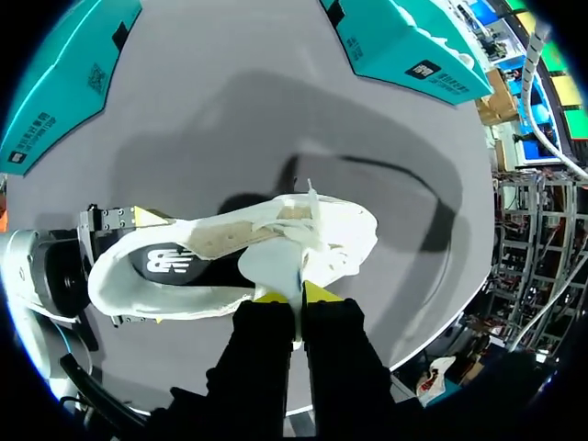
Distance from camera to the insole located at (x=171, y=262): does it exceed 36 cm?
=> no
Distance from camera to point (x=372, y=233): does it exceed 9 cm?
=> yes
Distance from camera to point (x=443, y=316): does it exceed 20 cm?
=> yes
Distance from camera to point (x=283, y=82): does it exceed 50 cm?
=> no
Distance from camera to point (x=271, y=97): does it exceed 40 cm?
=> no
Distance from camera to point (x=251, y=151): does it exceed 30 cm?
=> no
